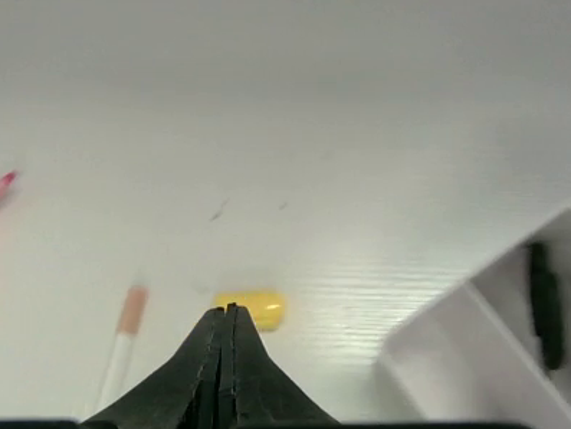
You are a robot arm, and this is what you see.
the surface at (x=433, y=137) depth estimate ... 386 mm
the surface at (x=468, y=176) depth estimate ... 373 mm
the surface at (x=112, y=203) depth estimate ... 388 mm
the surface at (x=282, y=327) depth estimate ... 347 mm
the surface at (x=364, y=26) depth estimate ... 422 mm
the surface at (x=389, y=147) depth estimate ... 385 mm
